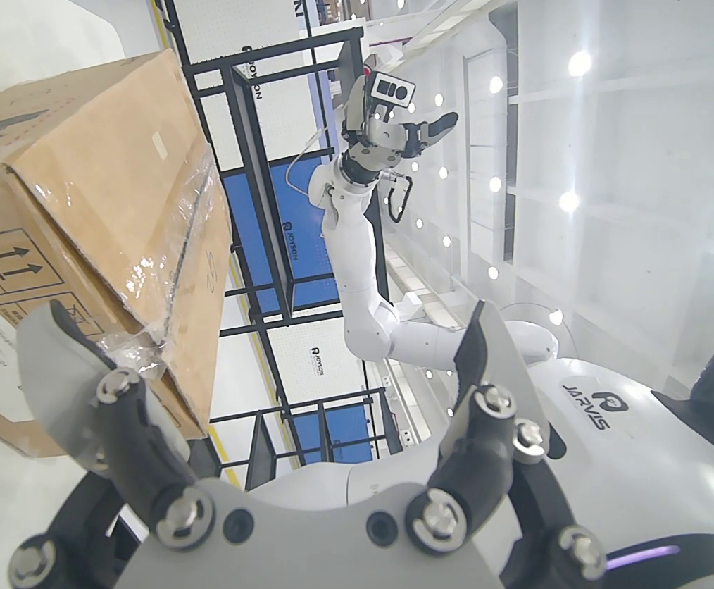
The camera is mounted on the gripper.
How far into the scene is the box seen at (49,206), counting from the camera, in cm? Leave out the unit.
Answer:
12.1
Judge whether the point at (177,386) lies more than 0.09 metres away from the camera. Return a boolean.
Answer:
true
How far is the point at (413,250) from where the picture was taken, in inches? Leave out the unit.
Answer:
261.7
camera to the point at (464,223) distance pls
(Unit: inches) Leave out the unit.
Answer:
215.9
